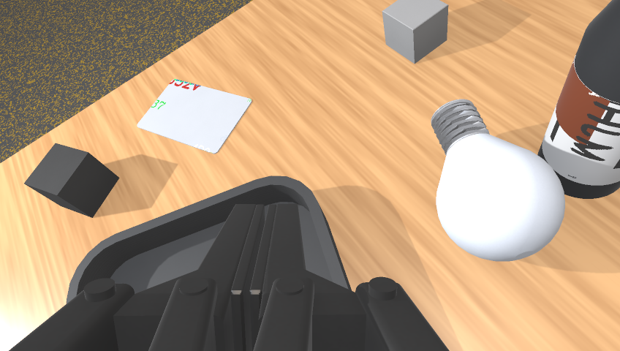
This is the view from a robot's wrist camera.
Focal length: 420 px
- foreground pick, the block located at (415, 27) vs the bulb located at (493, 189): the bulb
- the card located at (194, 115) z-depth: 33.0 cm
- dist the block located at (415, 27) to the card located at (194, 115): 17.7 cm
- the point at (500, 224) depth from viewpoint: 18.0 cm
